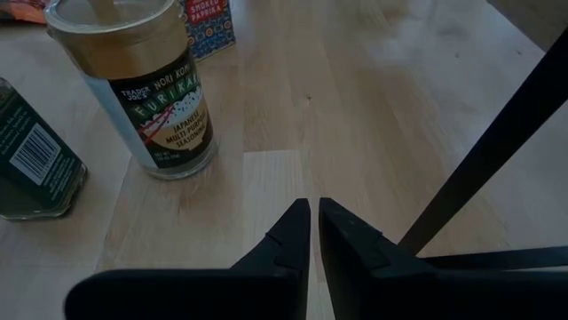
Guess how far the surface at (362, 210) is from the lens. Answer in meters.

0.200 meters

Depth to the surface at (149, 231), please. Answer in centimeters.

18.7 centimeters

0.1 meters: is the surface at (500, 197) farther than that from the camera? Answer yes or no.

yes

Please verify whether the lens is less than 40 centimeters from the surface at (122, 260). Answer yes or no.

yes

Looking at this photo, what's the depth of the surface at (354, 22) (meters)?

0.355 meters

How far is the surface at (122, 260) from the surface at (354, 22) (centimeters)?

34.7 centimeters

